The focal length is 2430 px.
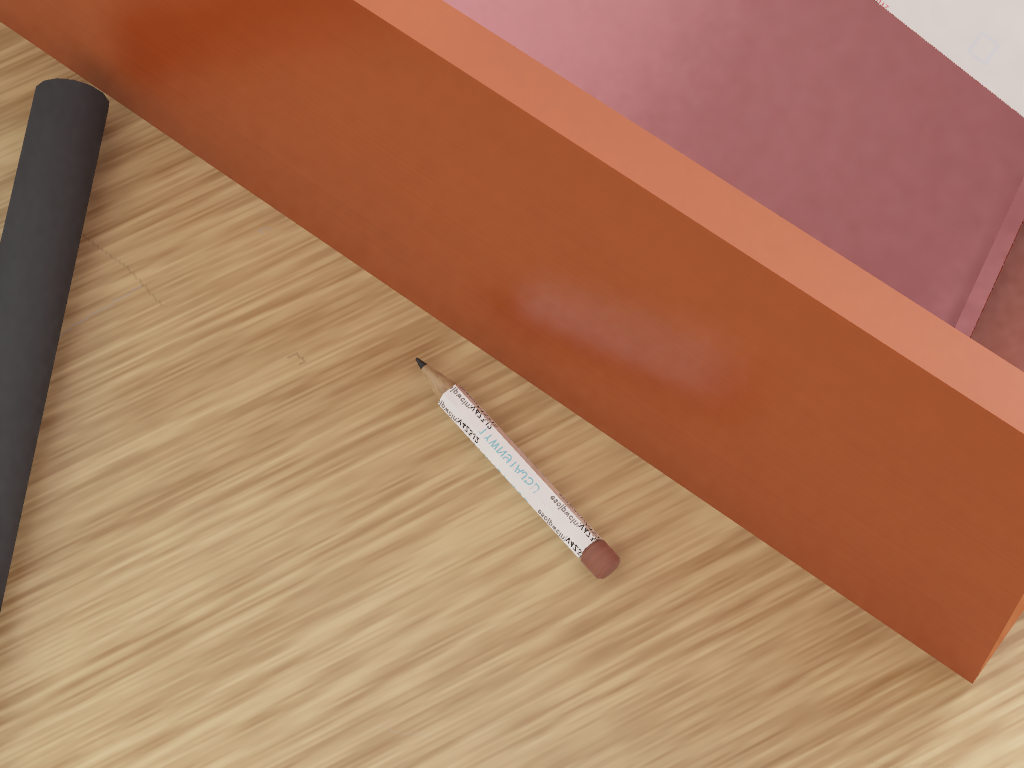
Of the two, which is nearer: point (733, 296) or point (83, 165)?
point (733, 296)

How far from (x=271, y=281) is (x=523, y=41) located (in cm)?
12.0

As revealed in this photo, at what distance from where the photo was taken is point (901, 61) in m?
0.820

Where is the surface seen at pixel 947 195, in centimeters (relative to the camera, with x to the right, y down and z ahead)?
(14.3, -6.2, 79.9)

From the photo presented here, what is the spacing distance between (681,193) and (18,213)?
0.259 meters

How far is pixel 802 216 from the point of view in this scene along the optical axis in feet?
2.612

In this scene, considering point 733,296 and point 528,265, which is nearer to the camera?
point 733,296

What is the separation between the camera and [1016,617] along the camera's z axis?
727 millimetres

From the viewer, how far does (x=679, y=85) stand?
81.7 centimetres

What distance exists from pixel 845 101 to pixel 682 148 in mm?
58

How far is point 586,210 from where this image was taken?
64.8cm

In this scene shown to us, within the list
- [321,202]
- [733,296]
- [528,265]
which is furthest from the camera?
[321,202]

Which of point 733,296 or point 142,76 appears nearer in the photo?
point 733,296

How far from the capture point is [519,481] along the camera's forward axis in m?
0.757

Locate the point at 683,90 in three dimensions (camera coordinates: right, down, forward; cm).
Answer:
(5.7, -9.8, 81.6)

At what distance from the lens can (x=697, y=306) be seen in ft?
2.135

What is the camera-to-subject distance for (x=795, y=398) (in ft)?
2.154

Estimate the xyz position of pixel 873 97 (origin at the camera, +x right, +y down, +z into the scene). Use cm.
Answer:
(12.1, -9.6, 81.4)

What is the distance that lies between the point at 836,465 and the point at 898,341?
0.084 meters

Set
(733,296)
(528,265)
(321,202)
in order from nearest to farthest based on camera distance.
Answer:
(733,296)
(528,265)
(321,202)

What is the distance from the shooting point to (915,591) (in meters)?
0.709

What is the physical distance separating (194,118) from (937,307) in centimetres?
24.7

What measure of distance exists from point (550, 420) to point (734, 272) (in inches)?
6.52
